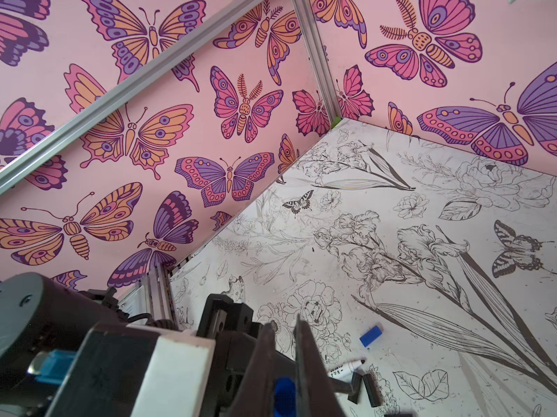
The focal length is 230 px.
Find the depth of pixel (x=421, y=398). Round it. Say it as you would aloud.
thirty-one centimetres
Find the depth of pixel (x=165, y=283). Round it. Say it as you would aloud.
sixty-nine centimetres
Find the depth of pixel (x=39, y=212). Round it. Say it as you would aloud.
fifty-three centimetres
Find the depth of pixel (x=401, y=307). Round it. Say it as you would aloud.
thirty-eight centimetres
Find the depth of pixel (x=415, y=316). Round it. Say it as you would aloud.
thirty-six centimetres
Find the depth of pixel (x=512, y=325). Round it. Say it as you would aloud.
thirty-one centimetres
